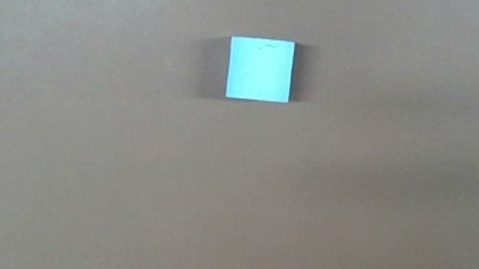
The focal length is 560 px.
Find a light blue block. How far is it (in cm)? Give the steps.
Location: (261, 61)
Endpoints: (229, 66), (291, 72)
Size in the image = sqrt((291 - 229)^2 + (72 - 66)^2) = 62 px
True size ≈ 6.0 cm
Distance from the camera = focal length * true size / size in the image = 560 * 6.0 / 62 = 54.2 cm
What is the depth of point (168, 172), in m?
0.62
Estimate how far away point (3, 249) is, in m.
0.63
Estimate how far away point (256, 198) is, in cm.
62.9
